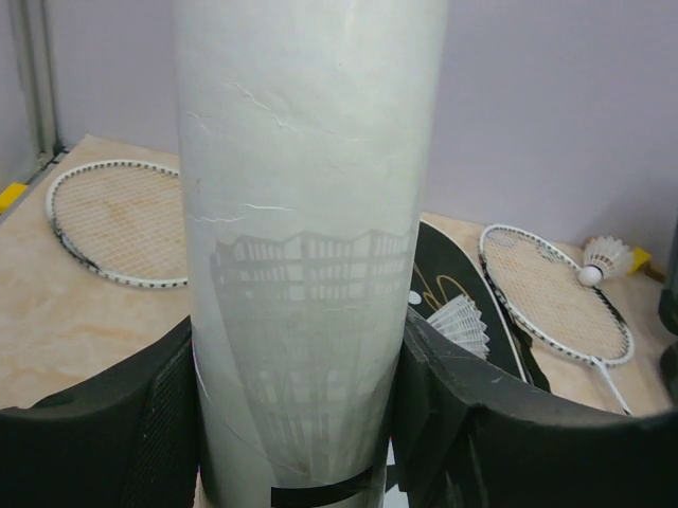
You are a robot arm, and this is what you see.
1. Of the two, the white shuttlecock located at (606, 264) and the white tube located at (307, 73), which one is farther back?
It would be the white shuttlecock.
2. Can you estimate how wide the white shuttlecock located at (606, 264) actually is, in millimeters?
Just about 66 mm.
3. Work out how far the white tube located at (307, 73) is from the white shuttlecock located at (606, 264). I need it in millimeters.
Best guess: 687 mm.
